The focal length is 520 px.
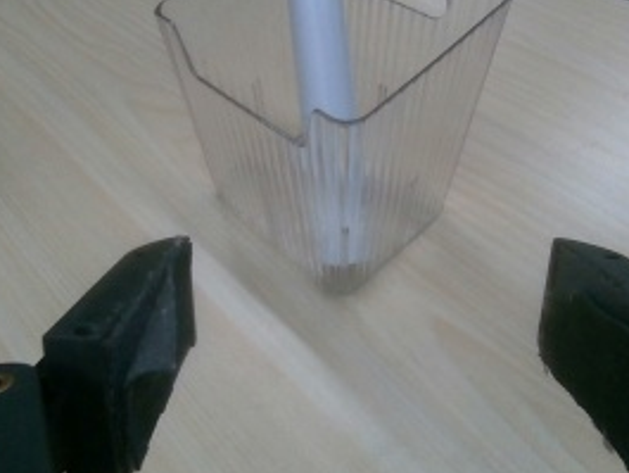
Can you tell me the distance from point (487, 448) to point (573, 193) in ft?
0.500

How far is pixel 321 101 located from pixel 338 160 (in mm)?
57

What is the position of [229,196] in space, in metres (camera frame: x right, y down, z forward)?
(-0.044, -0.021, 0.266)

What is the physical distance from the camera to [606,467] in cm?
19.4

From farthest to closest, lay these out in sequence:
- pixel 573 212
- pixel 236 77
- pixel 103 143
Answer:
pixel 103 143, pixel 573 212, pixel 236 77

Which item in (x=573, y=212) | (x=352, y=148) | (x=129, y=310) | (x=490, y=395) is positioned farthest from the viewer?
(x=573, y=212)

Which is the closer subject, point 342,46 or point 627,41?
point 342,46

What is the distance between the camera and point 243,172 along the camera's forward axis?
0.765 feet

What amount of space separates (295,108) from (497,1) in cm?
12.6

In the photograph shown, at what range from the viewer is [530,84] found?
343mm

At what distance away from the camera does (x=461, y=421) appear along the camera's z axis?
8.11 inches

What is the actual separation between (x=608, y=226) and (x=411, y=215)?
0.367ft

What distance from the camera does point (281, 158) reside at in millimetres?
196

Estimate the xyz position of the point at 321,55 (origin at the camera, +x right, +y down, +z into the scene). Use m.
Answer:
(0.003, -0.075, 0.215)

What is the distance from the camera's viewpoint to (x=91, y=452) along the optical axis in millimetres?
67

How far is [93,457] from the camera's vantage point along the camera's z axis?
0.222 ft

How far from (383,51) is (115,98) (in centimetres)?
19.2

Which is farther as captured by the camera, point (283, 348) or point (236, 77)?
point (236, 77)

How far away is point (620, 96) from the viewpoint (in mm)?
333

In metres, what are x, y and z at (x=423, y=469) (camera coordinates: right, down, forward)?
(0.041, 0.088, 0.195)

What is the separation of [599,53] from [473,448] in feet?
1.000

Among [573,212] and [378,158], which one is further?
[573,212]

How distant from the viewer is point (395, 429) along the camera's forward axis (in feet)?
0.672
